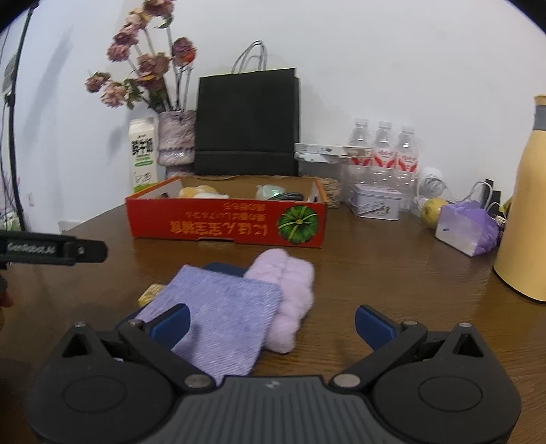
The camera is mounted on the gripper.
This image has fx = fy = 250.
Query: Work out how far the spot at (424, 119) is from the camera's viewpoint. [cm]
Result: The camera is 52.6 cm from the spot at (424, 119).
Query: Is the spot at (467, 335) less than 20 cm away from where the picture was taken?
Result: yes
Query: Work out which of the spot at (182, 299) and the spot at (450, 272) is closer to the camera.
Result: the spot at (182, 299)
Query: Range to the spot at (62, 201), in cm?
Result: Roughly 94.2 cm from the viewpoint.
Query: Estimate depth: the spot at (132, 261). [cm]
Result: Looks like 32.8 cm.
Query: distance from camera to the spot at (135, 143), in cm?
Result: The camera is 56.2 cm from the spot at (135, 143).
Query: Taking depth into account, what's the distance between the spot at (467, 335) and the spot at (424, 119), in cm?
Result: Approximately 67.5 cm.
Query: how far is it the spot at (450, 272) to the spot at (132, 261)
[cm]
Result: About 47.1 cm, straight-line.
